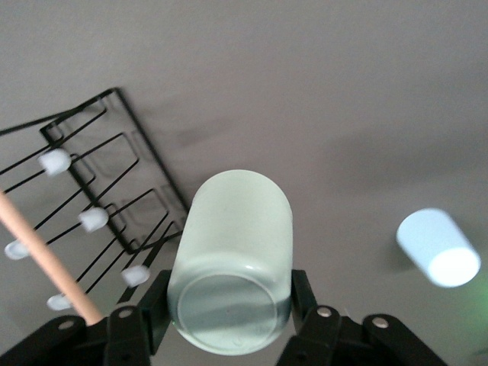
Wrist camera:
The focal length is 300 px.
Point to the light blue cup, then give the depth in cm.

440,248, 35.4cm

